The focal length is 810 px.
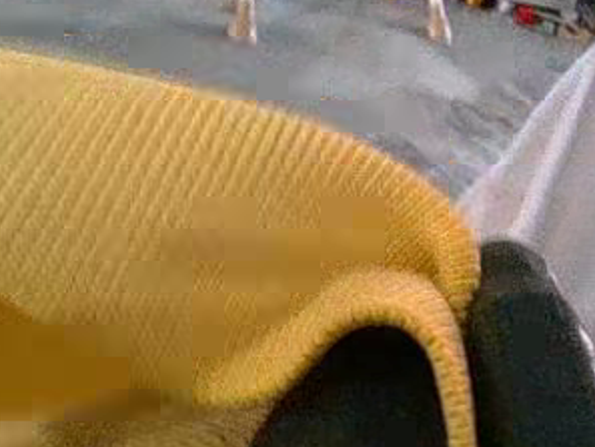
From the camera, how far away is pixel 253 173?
0.07 metres

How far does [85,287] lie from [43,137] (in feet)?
0.04

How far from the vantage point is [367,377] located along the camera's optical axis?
6.2 centimetres

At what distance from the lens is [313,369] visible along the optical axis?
6.3cm

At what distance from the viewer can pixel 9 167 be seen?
68 millimetres

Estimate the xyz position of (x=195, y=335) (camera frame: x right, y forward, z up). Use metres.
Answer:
(-0.009, 0.072, -0.010)

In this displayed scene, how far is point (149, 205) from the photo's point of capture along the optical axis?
6.9 centimetres

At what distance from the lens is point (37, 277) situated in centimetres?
6.8

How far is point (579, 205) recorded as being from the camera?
1.371 feet

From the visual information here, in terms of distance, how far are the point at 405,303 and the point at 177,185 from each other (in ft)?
0.07

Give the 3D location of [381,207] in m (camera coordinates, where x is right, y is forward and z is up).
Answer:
(0.008, 0.072, 0.001)

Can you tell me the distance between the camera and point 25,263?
0.221ft

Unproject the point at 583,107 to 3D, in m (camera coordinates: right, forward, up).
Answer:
(0.140, 0.385, 0.057)

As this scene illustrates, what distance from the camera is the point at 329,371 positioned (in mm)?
62
